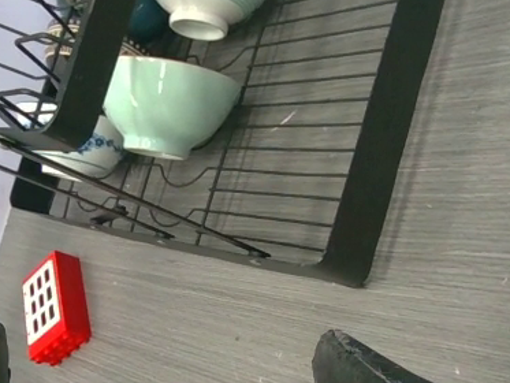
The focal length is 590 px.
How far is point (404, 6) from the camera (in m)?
0.343
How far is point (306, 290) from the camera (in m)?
0.413
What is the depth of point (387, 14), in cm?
41.7
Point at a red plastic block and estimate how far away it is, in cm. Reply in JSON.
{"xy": [56, 315], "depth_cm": 57.5}
